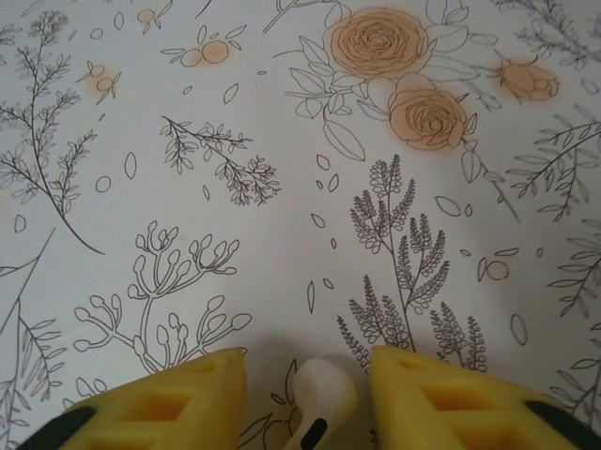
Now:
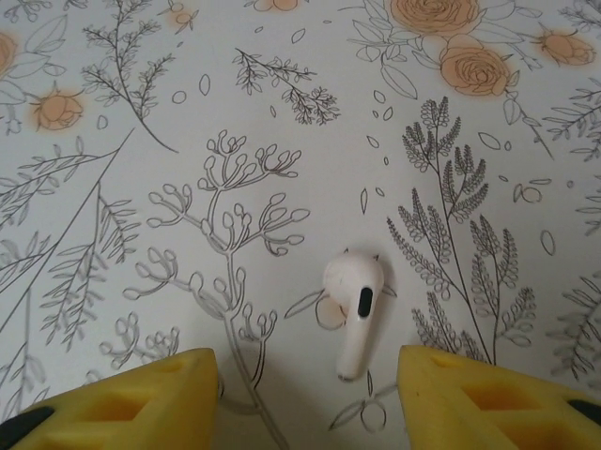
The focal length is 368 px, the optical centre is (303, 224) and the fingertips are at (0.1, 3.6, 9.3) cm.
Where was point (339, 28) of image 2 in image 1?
[275, 79]
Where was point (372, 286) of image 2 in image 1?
[327, 417]
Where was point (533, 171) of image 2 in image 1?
[498, 239]
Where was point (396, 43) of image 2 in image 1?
[339, 92]
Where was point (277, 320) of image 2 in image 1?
out of view
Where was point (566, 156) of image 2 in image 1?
[534, 216]
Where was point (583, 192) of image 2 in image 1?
[555, 261]
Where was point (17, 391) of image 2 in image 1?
out of view
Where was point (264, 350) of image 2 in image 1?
out of view
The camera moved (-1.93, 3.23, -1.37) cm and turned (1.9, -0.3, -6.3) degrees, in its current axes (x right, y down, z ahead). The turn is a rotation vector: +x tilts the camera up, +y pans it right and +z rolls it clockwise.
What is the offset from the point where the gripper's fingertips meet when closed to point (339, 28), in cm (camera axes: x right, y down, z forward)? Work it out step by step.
Same point in image 1: (275, 79)
Lens distortion: small
Corrected for the turn = (275, 79) rotated by (-1.9, 0.3, 6.3) degrees = (292, 91)
Parallax in y = 91 - 28 = 63 px
Pixels from centre = 91 - 224 = -133 px
Depth = (focal length · move down - pixels from centre · move ahead) / parallax = (368 · 3.23 - (-133) · (-1.37)) / 63 = (1188.64 - 182.21) / 63 = 1006.43 / 63 = 16.0 cm
Right of the camera = (x - centre x) · depth / focal length = (339 - 303) · 16.0 / 368 = 1.6 cm
Down from the camera = (y - centre y) · depth / focal length = (28 - 224) · 16.0 / 368 = -8.5 cm
Offset = (right, down, depth) - fingertips = (1.6, -8.5, 16.0) - (0.1, 3.6, 9.3) = (1.5, -12.1, 6.7) cm
Between the fingers? no
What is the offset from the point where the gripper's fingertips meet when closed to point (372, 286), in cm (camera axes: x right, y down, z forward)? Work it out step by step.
Same point in image 1: (327, 417)
Lens distortion: small
Corrected for the turn = (327, 417) rotated by (-1.9, 0.3, 6.3) degrees = (307, 434)
Parallax in y = 434 - 286 = 148 px
Pixels from centre = 434 - 224 = 210 px
Depth = (focal length · move down - pixels from centre · move ahead) / parallax = (368 · 3.23 - 210 · (-1.37)) / 148 = (1188.64 - (-287.7)) / 148 = 1476.34 / 148 = 10.0 cm
Right of the camera = (x - centre x) · depth / focal length = (372 - 303) · 10.0 / 368 = 1.9 cm
Down from the camera = (y - centre y) · depth / focal length = (286 - 224) · 10.0 / 368 = 1.7 cm
Offset = (right, down, depth) - fingertips = (1.9, 1.7, 10.0) - (0.1, 3.6, 9.3) = (1.8, -1.9, 0.7) cm
Between the fingers? maybe
